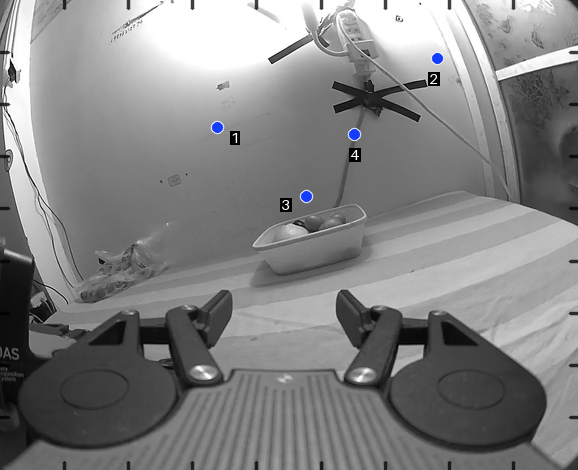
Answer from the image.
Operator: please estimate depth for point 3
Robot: 612 mm
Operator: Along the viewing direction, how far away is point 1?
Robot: 591 mm
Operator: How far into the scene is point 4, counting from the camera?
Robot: 558 mm
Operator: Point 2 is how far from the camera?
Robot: 470 mm
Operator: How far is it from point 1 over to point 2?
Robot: 572 mm
